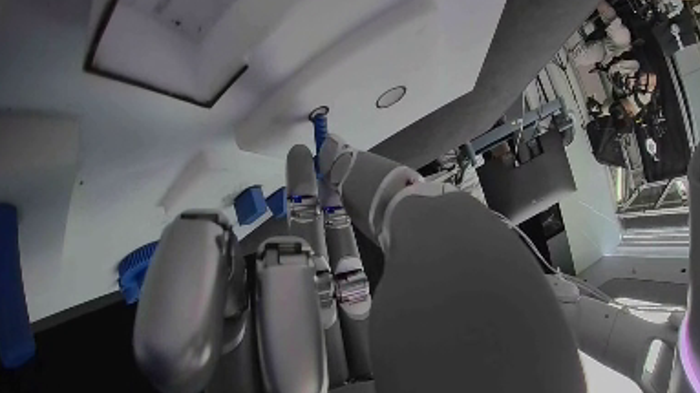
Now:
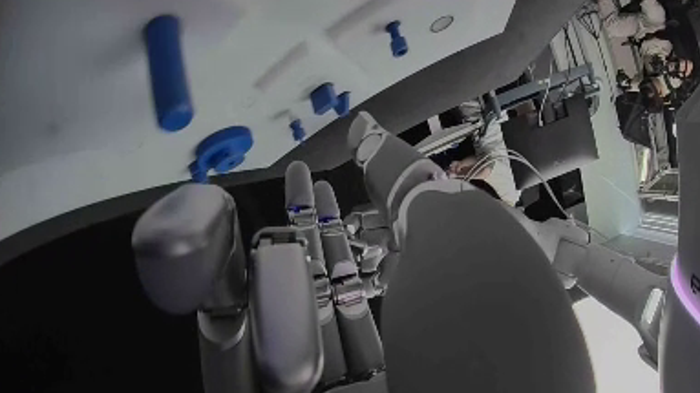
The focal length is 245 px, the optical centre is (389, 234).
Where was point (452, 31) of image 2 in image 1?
[406, 103]
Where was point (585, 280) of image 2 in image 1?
[577, 340]
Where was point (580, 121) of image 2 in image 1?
[555, 156]
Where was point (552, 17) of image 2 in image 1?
[529, 64]
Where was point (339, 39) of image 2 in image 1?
[246, 141]
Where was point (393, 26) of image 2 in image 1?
[319, 114]
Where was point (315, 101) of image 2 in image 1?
[239, 211]
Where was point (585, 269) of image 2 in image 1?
[578, 327]
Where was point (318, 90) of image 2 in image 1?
[242, 196]
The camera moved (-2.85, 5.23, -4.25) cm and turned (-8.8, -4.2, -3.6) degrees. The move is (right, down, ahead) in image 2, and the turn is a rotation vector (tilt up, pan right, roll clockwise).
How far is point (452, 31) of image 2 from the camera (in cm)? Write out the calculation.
Same point in image 1: (406, 103)
Lens distortion: too large to triangulate
Depth by eye ≈ 20.5 cm
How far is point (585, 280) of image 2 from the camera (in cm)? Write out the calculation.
Same point in image 1: (577, 340)
Lens distortion: too large to triangulate
Depth by eye ≈ 40.7 cm
